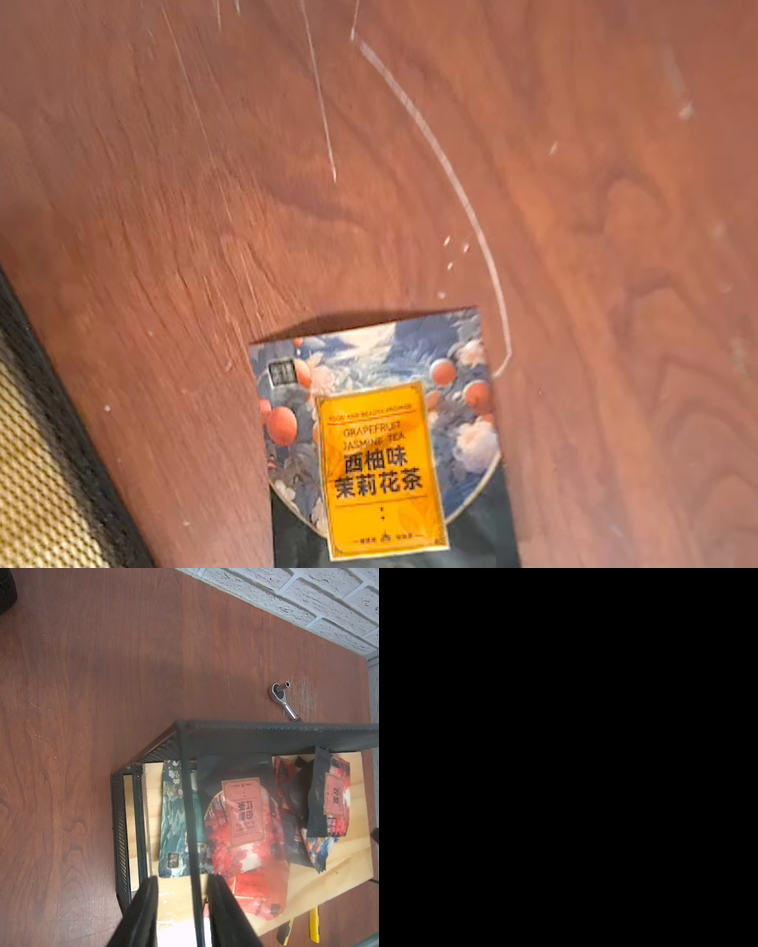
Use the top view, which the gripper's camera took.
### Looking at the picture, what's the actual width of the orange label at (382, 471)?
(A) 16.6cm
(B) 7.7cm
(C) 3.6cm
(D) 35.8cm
C

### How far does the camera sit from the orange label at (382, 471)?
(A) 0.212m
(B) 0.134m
A

